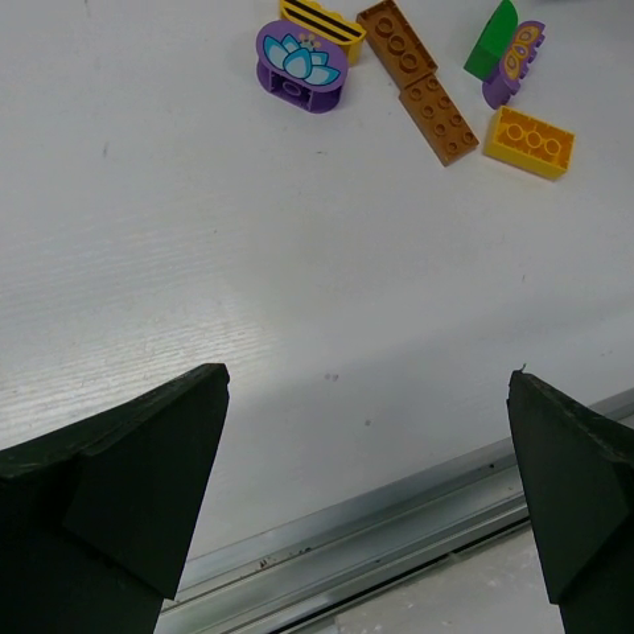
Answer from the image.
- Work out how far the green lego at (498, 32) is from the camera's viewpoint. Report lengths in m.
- 0.38 metres
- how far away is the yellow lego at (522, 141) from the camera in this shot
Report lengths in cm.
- 39 centimetres
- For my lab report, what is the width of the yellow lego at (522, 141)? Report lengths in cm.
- 4 centimetres
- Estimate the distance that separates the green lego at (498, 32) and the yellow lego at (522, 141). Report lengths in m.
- 0.08 metres
